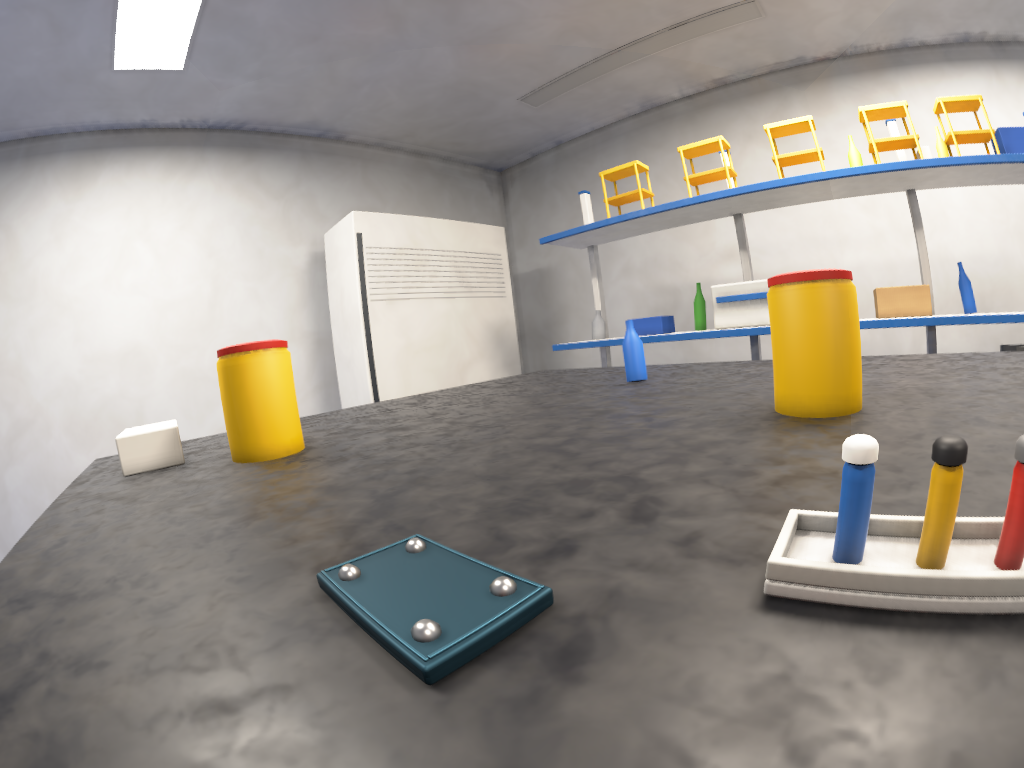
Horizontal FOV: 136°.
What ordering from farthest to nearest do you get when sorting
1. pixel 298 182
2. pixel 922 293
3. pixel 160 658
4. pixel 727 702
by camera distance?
pixel 298 182 > pixel 922 293 > pixel 160 658 > pixel 727 702

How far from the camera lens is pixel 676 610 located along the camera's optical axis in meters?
0.219

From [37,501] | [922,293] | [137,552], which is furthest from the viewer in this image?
[37,501]

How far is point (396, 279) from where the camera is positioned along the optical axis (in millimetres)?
2674

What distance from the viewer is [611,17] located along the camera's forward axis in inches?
73.91

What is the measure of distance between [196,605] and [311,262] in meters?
3.177

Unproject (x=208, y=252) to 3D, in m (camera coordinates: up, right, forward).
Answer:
(0.903, -2.085, 2.370)

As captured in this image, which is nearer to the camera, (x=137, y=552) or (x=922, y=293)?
(x=137, y=552)

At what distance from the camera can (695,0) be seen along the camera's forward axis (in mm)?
1637

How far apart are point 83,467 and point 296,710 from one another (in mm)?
3043

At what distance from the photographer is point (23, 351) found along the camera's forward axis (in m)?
1.419

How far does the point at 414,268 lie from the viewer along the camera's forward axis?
109.14 inches

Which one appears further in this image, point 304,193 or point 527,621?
point 304,193

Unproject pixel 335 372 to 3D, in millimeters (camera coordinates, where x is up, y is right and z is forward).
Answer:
(87, -1339, 3099)

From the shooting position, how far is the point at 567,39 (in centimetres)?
211.2

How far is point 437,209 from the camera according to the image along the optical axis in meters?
3.783

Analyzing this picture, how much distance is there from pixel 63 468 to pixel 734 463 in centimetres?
330.1

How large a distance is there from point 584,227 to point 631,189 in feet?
4.914

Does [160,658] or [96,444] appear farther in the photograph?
[96,444]

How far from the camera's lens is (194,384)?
2.330 meters

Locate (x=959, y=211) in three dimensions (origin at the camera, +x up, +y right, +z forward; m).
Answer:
(1.136, 2.946, 1.574)

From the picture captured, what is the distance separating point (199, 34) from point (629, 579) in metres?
2.857

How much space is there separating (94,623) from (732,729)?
42.4 centimetres
